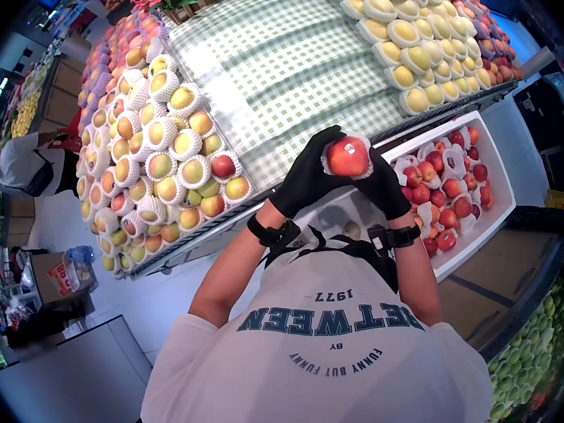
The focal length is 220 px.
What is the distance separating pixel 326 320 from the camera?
9.84 inches

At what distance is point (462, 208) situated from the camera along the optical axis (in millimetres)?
615

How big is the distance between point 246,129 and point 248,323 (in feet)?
1.672

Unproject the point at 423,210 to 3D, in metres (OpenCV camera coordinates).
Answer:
(0.496, -0.010, 0.650)

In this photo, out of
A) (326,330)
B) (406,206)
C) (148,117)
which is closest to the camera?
(326,330)

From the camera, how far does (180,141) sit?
19.17 inches

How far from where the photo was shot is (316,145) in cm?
33.8

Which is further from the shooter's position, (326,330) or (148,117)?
(148,117)

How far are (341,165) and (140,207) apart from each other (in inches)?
21.17

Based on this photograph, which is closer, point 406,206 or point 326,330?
point 326,330

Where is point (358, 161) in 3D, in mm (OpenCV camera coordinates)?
(127, -84, 342)

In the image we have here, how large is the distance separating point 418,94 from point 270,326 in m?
0.697

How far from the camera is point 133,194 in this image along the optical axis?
543mm

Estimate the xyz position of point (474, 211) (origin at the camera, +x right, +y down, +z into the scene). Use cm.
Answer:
(81.2, -1.3, 65.1)

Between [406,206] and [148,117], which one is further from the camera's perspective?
[148,117]

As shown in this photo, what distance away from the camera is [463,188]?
2.133 feet

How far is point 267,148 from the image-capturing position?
618 millimetres

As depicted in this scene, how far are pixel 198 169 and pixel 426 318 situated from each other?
0.598 meters

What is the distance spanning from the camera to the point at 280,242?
42.2 centimetres

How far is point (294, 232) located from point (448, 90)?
711 millimetres

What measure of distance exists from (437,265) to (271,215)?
0.661 meters

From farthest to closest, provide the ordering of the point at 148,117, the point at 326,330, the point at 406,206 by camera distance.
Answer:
1. the point at 148,117
2. the point at 406,206
3. the point at 326,330

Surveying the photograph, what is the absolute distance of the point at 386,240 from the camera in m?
0.395
